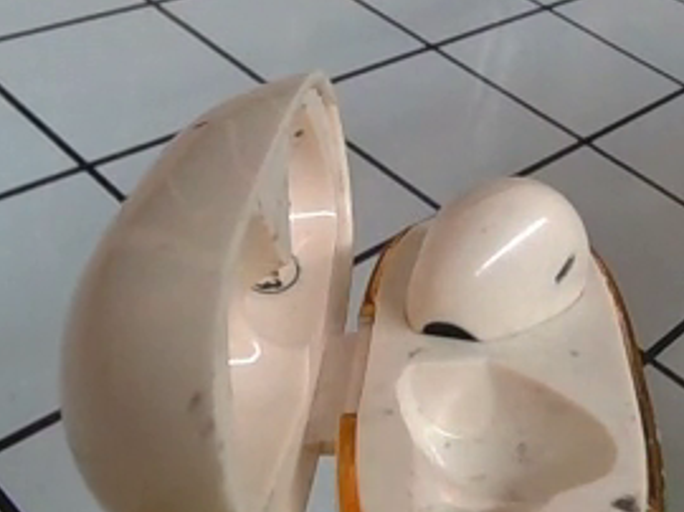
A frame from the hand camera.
- If the photo is flipped horizontally, on which side of the seated earbud at [502, 259] would the lid appear: left or right?
= right
- Were this image turned on its side clockwise, would the seated earbud at [502, 259] be shown below or above the lid?
= below
